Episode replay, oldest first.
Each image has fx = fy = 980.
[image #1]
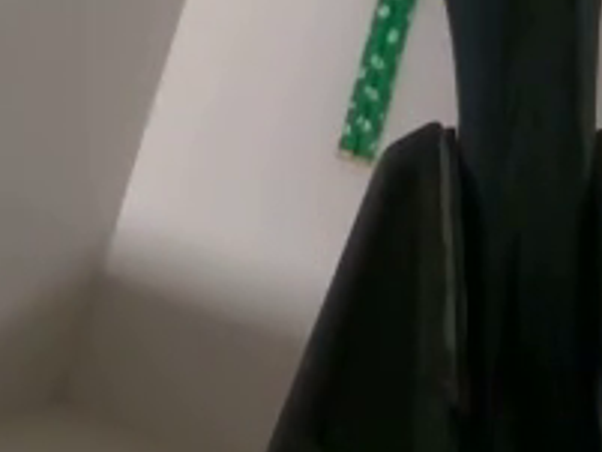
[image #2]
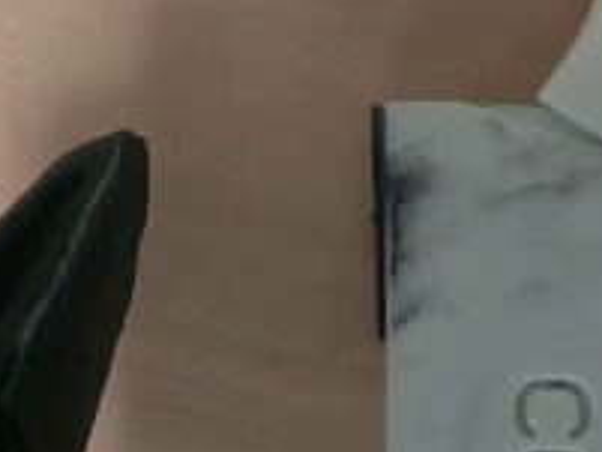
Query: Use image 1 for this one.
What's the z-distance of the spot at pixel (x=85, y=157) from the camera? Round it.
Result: 0.37 metres
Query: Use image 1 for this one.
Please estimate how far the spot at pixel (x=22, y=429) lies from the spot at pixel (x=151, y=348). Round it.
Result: 0.06 metres
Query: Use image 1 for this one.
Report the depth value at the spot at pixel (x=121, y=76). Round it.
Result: 0.37 metres
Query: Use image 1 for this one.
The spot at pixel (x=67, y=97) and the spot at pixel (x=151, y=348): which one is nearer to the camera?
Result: The spot at pixel (x=67, y=97)
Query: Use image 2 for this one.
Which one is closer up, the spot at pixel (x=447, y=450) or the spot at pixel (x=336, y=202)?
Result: The spot at pixel (x=447, y=450)
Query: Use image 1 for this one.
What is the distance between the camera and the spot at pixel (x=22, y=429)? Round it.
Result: 0.37 metres
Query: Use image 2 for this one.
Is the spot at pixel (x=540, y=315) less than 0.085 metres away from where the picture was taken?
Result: No
